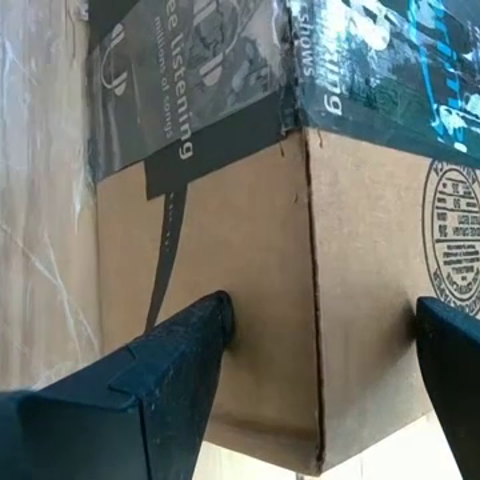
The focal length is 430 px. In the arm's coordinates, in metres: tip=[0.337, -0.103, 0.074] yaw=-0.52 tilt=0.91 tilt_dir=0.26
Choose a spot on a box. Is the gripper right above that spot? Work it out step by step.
Box: at (336, 162)
Going straight down, the gripper lands at: (310, 319)
Offset right in the picture ≈ -0.012 m, ignoring height (the point only appears right of the landing spot because of the viewpoint)
Offset up in the picture ≈ 0.032 m
Picture right, in the arm's axes = (cos(yaw), sin(yaw)) = (cos(-0.52), sin(-0.52)) = (0.868, -0.497)
Picture up, in the arm's axes = (-sin(yaw), cos(yaw)) = (0.497, 0.868)
Move = offset right × picture right + offset up × picture up = -0.012 × (0.868, -0.497) + 0.032 × (0.497, 0.868) = (0.005, 0.034) m
Goal = tip + move = (0.337, -0.103) + (0.005, 0.034) = (0.342, -0.069) m
Distance to move = √(0.005² + 0.034²) = 0.034 m
Lined up (within 0.02 m)? 0.034 ≥ 0.02, so no
